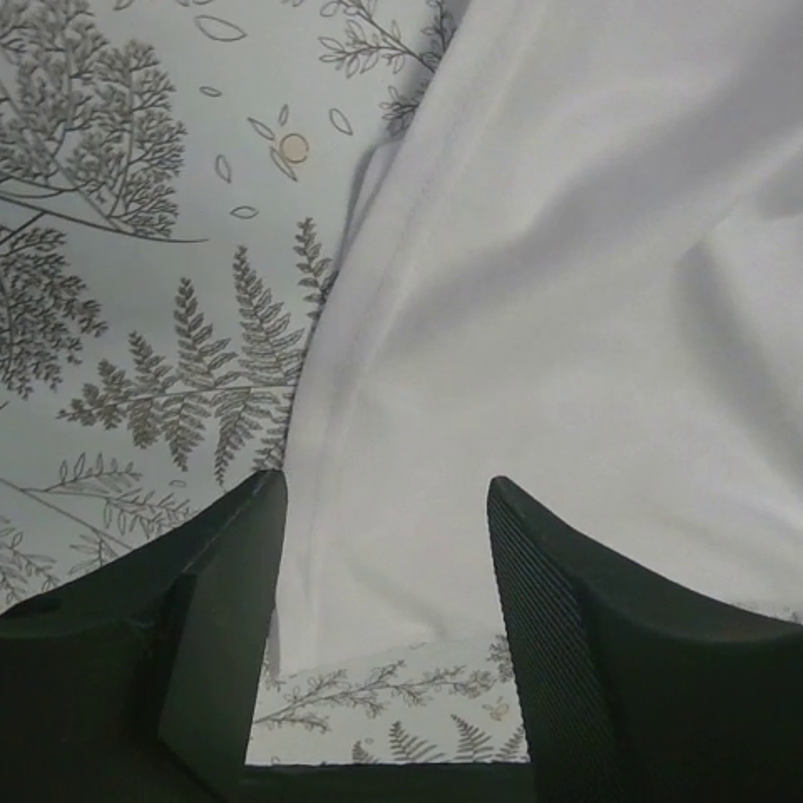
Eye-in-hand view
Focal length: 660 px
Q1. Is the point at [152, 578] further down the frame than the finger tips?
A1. yes

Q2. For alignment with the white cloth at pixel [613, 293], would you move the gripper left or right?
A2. right

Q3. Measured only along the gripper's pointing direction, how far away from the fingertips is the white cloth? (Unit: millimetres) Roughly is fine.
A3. 93

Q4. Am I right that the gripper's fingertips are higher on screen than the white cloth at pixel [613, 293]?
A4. no

